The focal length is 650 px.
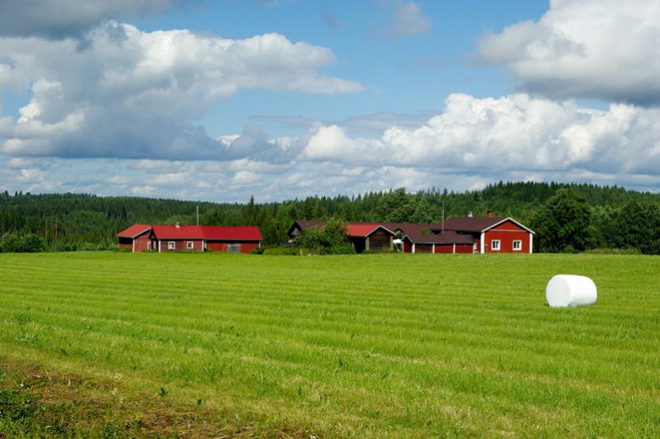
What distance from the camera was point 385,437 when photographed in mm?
8641

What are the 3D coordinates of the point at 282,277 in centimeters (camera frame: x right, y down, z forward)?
(-287, 350, 3956)

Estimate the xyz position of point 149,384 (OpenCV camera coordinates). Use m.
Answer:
(-3.15, 2.87, 11.41)

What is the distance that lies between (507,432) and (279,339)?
828 centimetres

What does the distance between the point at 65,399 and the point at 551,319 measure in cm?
1545

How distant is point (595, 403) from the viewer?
34.7 feet

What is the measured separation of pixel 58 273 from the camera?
140 feet

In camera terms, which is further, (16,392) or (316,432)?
(16,392)

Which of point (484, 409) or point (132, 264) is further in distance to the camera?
point (132, 264)

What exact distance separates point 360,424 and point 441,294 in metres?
20.0

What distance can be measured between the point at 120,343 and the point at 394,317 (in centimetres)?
885

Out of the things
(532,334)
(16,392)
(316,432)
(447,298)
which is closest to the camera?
(316,432)

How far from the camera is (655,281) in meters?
38.4

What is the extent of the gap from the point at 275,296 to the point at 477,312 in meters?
8.74

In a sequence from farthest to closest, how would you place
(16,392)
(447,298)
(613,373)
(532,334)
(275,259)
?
(275,259) → (447,298) → (532,334) → (613,373) → (16,392)

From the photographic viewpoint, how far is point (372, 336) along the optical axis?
17000mm

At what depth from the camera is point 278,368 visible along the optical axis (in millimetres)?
12648

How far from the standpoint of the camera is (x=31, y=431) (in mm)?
8992

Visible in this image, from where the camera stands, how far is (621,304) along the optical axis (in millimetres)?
25266

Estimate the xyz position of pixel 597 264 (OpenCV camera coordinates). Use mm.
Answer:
(21944, 3663, 53719)

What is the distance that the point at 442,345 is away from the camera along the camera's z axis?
1559 cm

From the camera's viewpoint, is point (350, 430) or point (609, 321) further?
point (609, 321)

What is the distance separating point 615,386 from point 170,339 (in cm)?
1002
